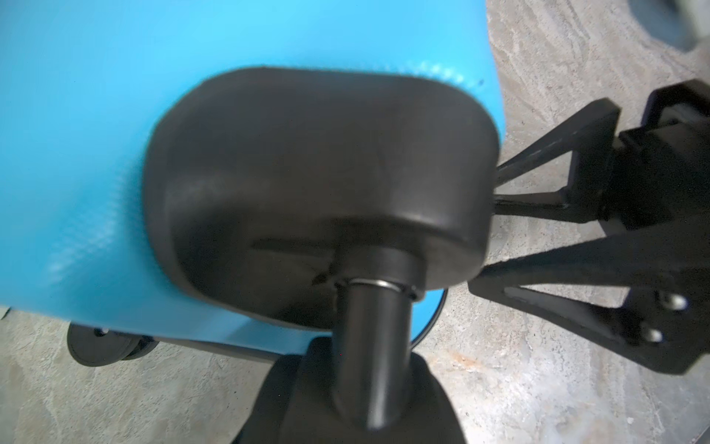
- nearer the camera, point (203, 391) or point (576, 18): Point (203, 391).
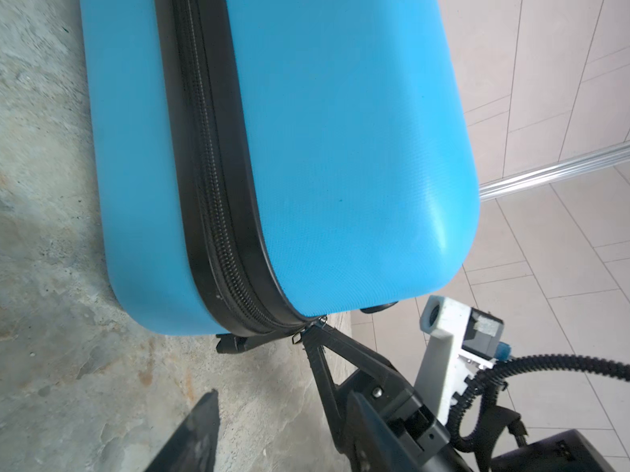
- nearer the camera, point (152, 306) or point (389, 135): Point (389, 135).
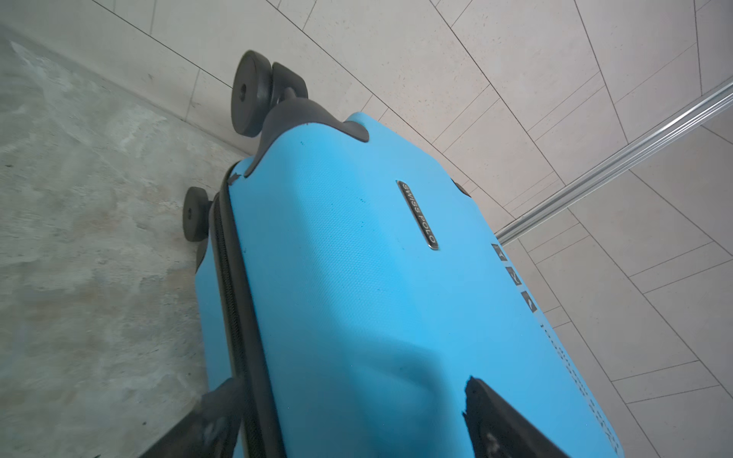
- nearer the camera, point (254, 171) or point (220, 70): Point (254, 171).
